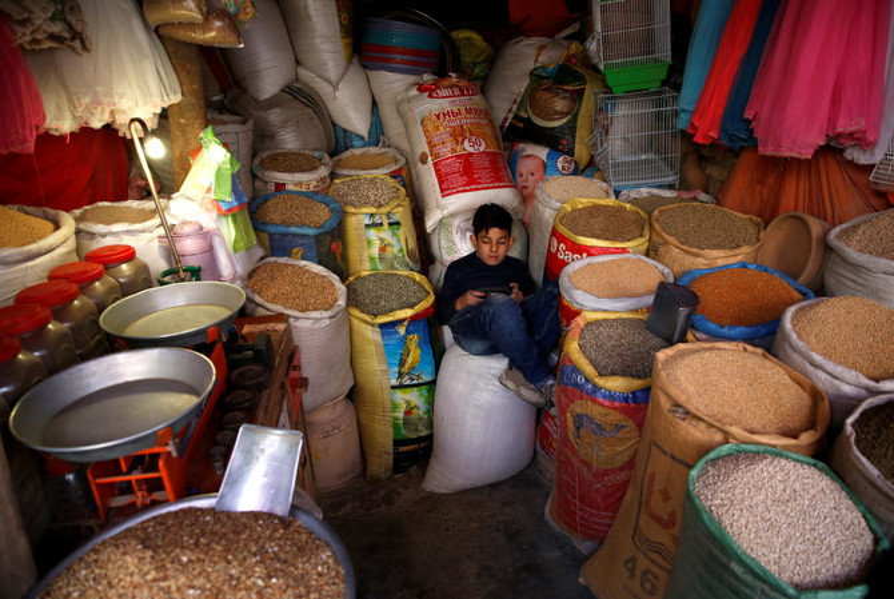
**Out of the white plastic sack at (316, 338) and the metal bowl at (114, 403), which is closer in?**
the metal bowl

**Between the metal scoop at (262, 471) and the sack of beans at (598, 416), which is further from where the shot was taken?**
the sack of beans

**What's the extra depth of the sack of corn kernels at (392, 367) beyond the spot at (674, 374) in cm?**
about 102 centimeters

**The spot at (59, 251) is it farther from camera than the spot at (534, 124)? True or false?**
false

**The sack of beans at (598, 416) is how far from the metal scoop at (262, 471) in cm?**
about 93 centimeters

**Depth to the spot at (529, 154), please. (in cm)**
about 327 centimeters

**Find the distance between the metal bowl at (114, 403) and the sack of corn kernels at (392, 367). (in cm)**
about 131 centimeters

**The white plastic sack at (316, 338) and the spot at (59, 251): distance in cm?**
about 79 centimeters

